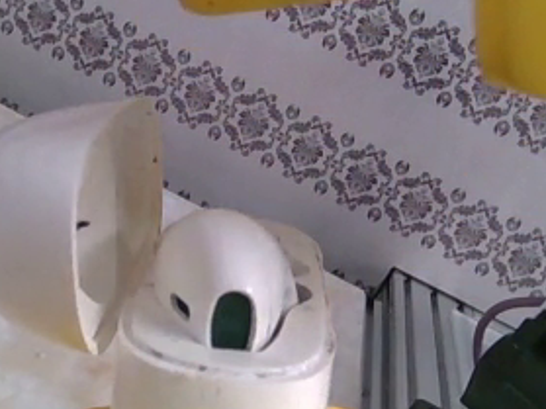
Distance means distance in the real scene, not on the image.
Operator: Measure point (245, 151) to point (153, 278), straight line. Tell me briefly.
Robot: I get 70.3 cm.
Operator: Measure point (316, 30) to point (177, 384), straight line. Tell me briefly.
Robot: I get 68.1 cm.
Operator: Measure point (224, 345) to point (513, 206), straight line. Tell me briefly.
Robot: I get 72.9 cm.
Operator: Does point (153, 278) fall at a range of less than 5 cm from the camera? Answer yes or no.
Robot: No.
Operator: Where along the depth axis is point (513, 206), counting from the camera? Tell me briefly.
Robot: It's about 75.9 cm away.
